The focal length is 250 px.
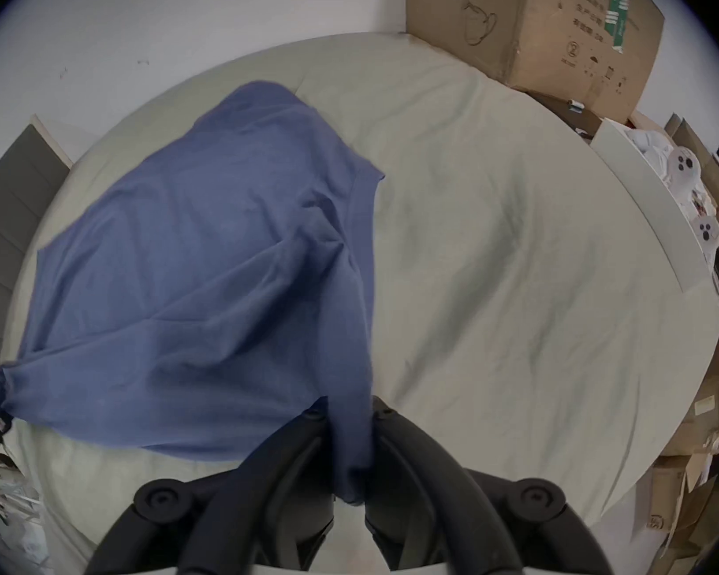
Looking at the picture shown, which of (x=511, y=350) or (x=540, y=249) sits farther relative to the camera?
(x=540, y=249)

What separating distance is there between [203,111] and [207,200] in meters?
0.29

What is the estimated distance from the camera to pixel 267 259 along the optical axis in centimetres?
18.3

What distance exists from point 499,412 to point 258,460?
0.14 m

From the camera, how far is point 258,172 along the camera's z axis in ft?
0.73

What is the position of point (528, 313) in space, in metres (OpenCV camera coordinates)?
(0.123, 0.018, 0.155)

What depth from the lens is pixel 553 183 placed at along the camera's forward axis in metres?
0.21

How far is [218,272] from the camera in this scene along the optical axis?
18.5cm

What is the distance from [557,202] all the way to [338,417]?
27.7 centimetres

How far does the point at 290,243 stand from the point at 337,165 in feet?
0.30

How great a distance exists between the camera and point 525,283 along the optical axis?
164 millimetres

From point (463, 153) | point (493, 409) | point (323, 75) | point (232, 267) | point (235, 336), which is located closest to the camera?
point (493, 409)

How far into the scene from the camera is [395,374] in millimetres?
145

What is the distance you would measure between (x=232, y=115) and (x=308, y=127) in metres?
0.14

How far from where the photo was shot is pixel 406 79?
0.31 m

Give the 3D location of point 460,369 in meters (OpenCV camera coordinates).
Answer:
(0.064, 0.051, 0.144)

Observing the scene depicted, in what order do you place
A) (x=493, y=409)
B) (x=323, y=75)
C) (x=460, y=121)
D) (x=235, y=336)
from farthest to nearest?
(x=323, y=75)
(x=460, y=121)
(x=235, y=336)
(x=493, y=409)

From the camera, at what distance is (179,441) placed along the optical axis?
0.13m

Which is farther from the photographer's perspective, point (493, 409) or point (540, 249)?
point (540, 249)

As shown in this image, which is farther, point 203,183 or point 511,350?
point 203,183

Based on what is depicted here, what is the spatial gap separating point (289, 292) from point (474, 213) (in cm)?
16.2

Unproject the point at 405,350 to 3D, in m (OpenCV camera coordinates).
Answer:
(0.029, 0.039, 0.151)

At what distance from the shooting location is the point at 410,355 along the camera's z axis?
15.0 centimetres
